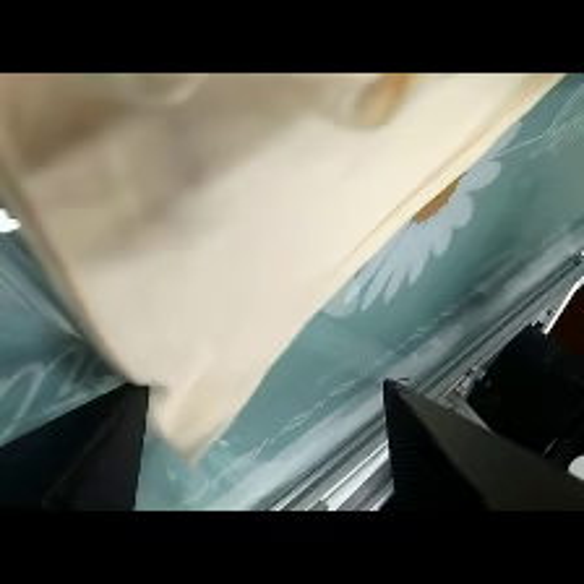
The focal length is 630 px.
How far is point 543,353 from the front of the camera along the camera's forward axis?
0.486 metres

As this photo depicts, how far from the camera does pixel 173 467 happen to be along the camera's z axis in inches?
8.41

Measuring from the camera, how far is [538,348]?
48.8 cm

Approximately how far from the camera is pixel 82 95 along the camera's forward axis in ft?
0.347

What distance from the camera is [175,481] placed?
0.726 ft

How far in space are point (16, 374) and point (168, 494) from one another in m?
0.104

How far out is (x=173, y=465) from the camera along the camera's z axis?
213 millimetres

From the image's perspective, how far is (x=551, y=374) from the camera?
1.565 feet

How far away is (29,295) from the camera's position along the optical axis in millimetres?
125

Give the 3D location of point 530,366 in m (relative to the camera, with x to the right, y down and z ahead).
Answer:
(0.200, 0.050, 0.483)

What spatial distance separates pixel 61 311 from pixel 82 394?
30mm

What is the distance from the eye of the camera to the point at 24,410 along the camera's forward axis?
14.4 centimetres

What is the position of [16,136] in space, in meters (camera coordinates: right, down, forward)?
(-0.042, -0.027, 0.102)

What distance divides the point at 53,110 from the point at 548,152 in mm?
241

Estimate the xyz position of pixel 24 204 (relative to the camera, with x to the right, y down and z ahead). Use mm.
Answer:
(-44, -17, 111)

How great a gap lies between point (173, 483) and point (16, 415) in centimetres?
8.9
